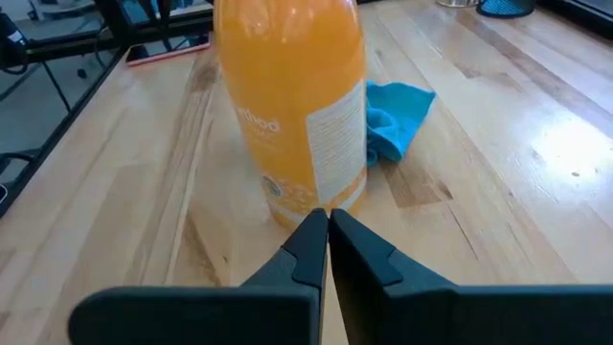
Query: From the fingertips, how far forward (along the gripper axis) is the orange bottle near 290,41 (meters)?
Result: Looks like 0.06 meters.
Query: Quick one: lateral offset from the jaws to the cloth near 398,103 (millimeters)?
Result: Something like 89 millimeters right.
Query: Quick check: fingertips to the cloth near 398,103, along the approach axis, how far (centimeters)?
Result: The cloth near 398,103 is 25 centimeters ahead.
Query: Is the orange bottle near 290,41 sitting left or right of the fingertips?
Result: Left.
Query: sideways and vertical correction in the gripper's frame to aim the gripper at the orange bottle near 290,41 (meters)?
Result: Move 0.02 meters left and 0.06 meters up.
